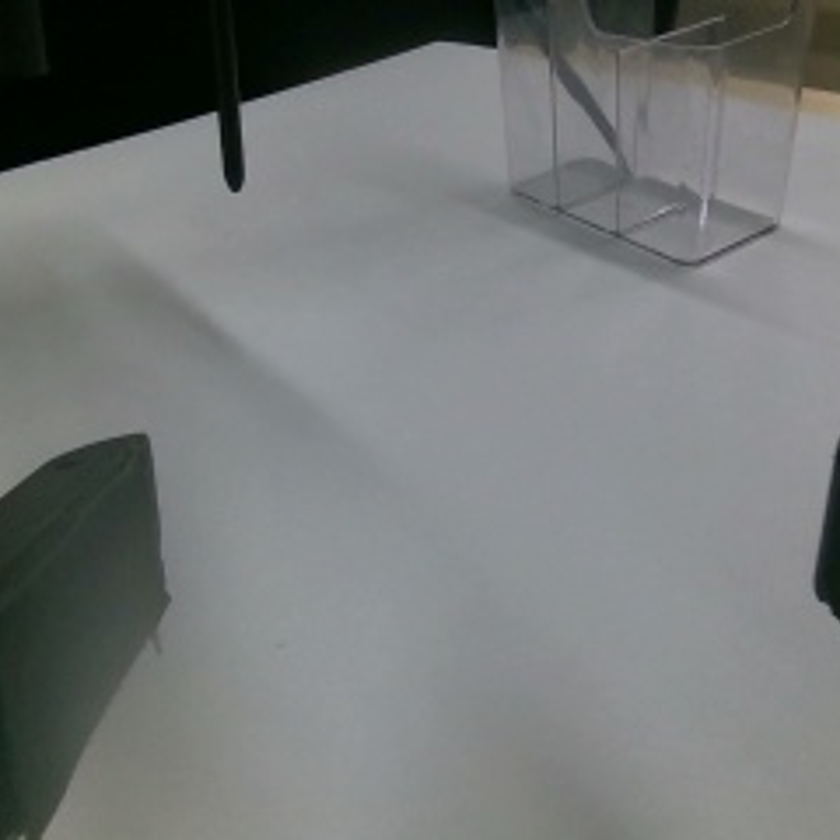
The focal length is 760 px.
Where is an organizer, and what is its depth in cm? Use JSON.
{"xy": [649, 82], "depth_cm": 28.3}
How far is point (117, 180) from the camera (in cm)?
49.4
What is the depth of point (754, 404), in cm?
23.9
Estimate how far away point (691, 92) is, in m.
0.269
